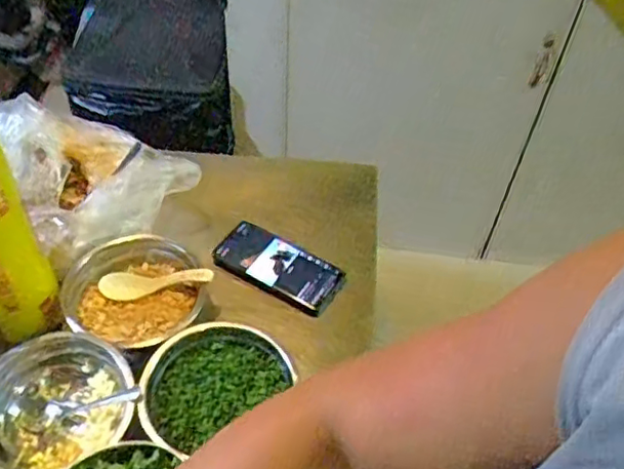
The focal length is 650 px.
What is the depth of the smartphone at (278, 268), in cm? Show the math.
Edge pixels: (222, 239), (334, 297)
Real size across the line of sight ≈ 16.1 cm
Apparent size = sqrt((334 - 222)^2 + (297 - 239)^2) = 126 px
Distance = focal length * real size / apparent size = 650 * 16.1 / 126 = 83.1 cm
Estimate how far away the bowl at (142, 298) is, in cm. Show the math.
Edge pixels: (59, 295), (207, 295)
Real size across the line of sight ≈ 17.1 cm
Apparent size = 207 - 59 = 148 px
Distance = focal length * real size / apparent size = 650 * 17.1 / 148 = 75.1 cm
